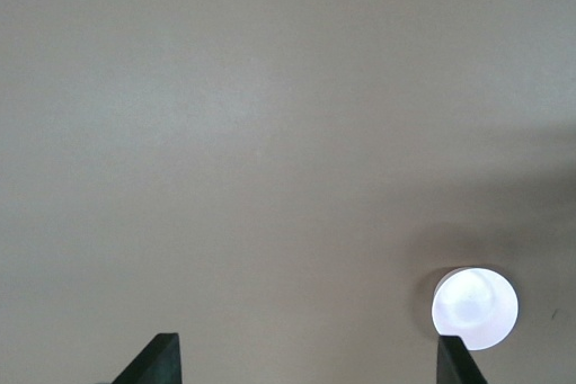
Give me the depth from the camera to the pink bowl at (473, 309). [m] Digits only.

0.634

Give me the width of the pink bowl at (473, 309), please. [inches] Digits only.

4.9

